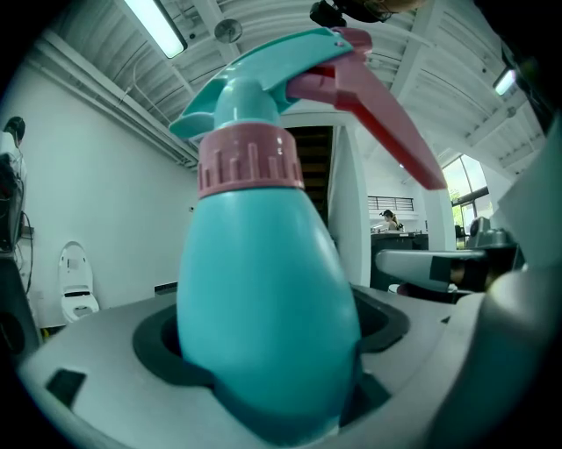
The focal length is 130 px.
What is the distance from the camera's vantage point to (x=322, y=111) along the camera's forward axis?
121.0 cm

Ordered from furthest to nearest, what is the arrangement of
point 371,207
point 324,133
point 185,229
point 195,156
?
point 371,207 → point 185,229 → point 195,156 → point 324,133

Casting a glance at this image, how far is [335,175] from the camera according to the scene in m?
2.147

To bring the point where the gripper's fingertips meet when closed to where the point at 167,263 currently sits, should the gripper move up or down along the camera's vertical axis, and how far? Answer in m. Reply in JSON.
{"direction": "down", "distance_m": 0.629}

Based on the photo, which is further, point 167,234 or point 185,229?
point 185,229

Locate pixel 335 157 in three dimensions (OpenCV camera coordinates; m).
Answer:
(0.935, -1.164, 2.112)

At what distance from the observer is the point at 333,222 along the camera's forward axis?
2458 millimetres

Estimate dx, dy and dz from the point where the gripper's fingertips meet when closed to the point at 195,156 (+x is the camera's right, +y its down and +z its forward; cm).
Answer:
(-144.3, -115.9, 172.2)

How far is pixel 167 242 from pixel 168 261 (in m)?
0.331

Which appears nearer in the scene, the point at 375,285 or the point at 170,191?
the point at 375,285

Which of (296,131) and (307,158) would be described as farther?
(307,158)

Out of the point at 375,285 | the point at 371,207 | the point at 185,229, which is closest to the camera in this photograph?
the point at 375,285

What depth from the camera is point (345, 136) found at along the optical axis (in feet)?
4.700

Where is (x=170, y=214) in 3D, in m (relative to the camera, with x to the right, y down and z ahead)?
(-1.905, -0.149, 1.879)

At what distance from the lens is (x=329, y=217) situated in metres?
2.837

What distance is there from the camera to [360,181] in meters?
1.227

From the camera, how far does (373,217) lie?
5849 mm

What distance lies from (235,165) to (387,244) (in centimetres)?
163.4

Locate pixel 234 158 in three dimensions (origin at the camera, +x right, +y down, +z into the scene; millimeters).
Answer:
(-20, -27, 50)

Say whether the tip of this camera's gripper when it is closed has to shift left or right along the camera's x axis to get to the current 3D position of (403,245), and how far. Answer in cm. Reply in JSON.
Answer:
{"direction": "right", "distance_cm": 133.0}

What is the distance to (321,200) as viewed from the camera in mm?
2525

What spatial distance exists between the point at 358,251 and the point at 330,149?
150.9 centimetres

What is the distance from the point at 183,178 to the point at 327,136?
256.8 cm

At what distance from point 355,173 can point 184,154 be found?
2.499 meters

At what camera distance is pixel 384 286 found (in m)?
1.111

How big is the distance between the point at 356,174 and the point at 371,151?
597.5cm

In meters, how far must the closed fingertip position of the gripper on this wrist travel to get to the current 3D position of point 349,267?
1.594
